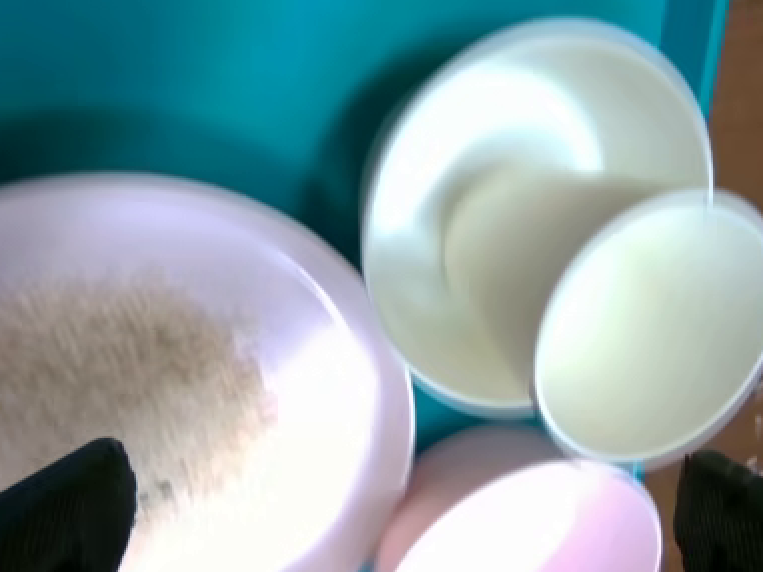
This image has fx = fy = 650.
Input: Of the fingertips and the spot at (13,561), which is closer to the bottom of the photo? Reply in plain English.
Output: The spot at (13,561) is nearer the bottom of the photo than the fingertips.
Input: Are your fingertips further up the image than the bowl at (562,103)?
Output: No.
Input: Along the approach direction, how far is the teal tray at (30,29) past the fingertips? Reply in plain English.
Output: The fingertips would come level with the teal tray after a forward move of 114 millimeters.
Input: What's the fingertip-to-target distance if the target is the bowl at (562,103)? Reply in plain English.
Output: The Euclidean distance from the gripper fingertips to the bowl at (562,103) is 156 millimeters.
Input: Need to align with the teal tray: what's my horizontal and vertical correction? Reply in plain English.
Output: The gripper is lined up with the teal tray once it moves 103 millimeters left and 47 millimeters up.
